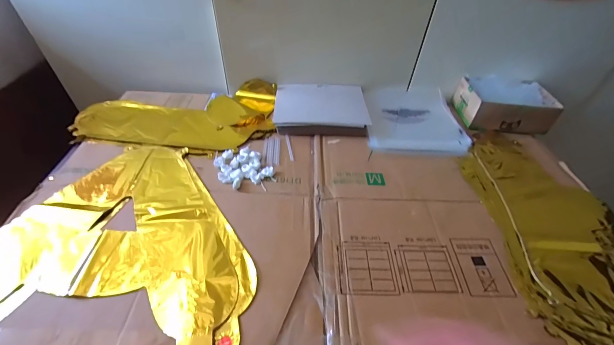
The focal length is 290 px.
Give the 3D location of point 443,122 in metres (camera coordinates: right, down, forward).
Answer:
(0.318, -0.117, 0.678)

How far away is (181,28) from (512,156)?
0.841 m

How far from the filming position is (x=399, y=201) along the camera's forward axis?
1.712 feet

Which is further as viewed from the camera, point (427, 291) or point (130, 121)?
point (130, 121)

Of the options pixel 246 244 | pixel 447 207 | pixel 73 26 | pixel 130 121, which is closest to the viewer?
pixel 246 244

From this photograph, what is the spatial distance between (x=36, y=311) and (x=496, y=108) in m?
0.880

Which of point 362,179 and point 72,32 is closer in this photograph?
point 362,179

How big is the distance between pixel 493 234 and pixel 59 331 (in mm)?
621

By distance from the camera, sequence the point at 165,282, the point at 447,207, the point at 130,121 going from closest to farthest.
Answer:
the point at 165,282 → the point at 447,207 → the point at 130,121

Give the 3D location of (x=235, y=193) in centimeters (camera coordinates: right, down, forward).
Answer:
(-12.5, 3.7, 51.0)

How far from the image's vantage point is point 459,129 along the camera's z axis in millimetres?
664

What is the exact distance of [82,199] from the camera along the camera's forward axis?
0.480 meters

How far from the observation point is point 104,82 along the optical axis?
0.810 metres

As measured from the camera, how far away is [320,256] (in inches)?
17.24

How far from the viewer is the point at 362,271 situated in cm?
42.2

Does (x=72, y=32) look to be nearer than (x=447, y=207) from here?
No

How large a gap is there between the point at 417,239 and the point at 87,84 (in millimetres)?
940

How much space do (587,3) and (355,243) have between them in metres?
0.740

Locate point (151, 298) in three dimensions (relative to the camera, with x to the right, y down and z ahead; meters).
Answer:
(-0.202, 0.164, 0.377)

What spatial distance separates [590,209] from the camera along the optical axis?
1.732ft

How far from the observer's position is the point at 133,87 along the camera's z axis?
814 millimetres

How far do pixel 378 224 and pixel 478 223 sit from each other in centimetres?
17.3

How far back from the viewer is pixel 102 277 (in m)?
0.396
